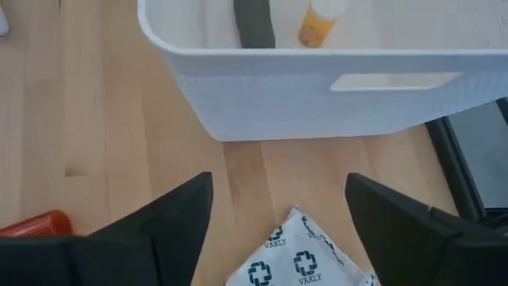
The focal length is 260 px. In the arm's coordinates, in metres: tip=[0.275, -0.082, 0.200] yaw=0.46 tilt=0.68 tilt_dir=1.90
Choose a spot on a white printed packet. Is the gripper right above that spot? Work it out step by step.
White printed packet: at (302, 254)
Spot straight below the gripper: (244, 212)
Offset right in the picture ~ 0.059 m
Offset up in the picture ~ -0.044 m
Picture right, in the arm's axes = (cos(yaw), sin(yaw)) = (cos(0.46), sin(0.46)) = (0.896, 0.444)
Picture up, in the arm's axes = (-sin(yaw), cos(yaw)) = (-0.444, 0.896)
Move = offset right * picture right + offset up * picture up = 0.059 * (0.896, 0.444) + (-0.044) * (-0.444, 0.896) = (0.072, -0.013) m
New position = tip + move = (0.275, -0.082) + (0.072, -0.013) = (0.347, -0.095) m
Distance to move = sqrt(0.072**2 + (-0.013)**2) = 0.073 m
Lined up (within 0.02 m)? 0.073 >= 0.02, so no
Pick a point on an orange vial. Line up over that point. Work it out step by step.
Orange vial: at (322, 19)
Spot straight below the gripper: (244, 212)
Offset right in the picture ~ 0.092 m
Offset up in the picture ~ 0.235 m
Picture right, in the arm's axes = (cos(yaw), sin(yaw)) = (cos(0.46), sin(0.46)) = (0.896, 0.444)
Picture up, in the arm's axes = (-sin(yaw), cos(yaw)) = (-0.444, 0.896)
Move = offset right * picture right + offset up * picture up = 0.092 * (0.896, 0.444) + 0.235 * (-0.444, 0.896) = (-0.022, 0.251) m
New position = tip + move = (0.275, -0.082) + (-0.022, 0.251) = (0.253, 0.169) m
Distance to move = sqrt((-0.022)**2 + 0.251**2) = 0.252 m
Lined up to begin with (within 0.02 m)? 0.252 >= 0.02, so no
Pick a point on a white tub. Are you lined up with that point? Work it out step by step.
White tub: at (262, 87)
Spot straight below the gripper: (244, 212)
Offset right in the picture ~ -0.003 m
Offset up in the picture ~ 0.064 m
Picture right, in the arm's axes = (cos(yaw), sin(yaw)) = (cos(0.46), sin(0.46)) = (0.896, 0.444)
Picture up, in the arm's axes = (-sin(yaw), cos(yaw)) = (-0.444, 0.896)
Move = offset right * picture right + offset up * picture up = -0.003 * (0.896, 0.444) + 0.064 * (-0.444, 0.896) = (-0.031, 0.056) m
New position = tip + move = (0.275, -0.082) + (-0.031, 0.056) = (0.244, -0.026) m
Distance to move = sqrt((-0.031)**2 + 0.056**2) = 0.064 m
Lined up (within 0.02 m)? 0.064 >= 0.02, so no
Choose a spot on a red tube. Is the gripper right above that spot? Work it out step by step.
Red tube: at (32, 225)
Spot straight below the gripper: (244, 212)
Offset right in the picture ~ -0.216 m
Offset up in the picture ~ -0.016 m
Picture right, in the arm's axes = (cos(yaw), sin(yaw)) = (cos(0.46), sin(0.46)) = (0.896, 0.444)
Picture up, in the arm's axes = (-sin(yaw), cos(yaw)) = (-0.444, 0.896)
Move = offset right * picture right + offset up * picture up = -0.216 * (0.896, 0.444) + (-0.016) * (-0.444, 0.896) = (-0.186, -0.110) m
New position = tip + move = (0.275, -0.082) + (-0.186, -0.110) = (0.089, -0.192) m
Distance to move = sqrt((-0.186)**2 + (-0.110)**2) = 0.216 m
Lined up (within 0.02 m)? 0.216 >= 0.02, so no
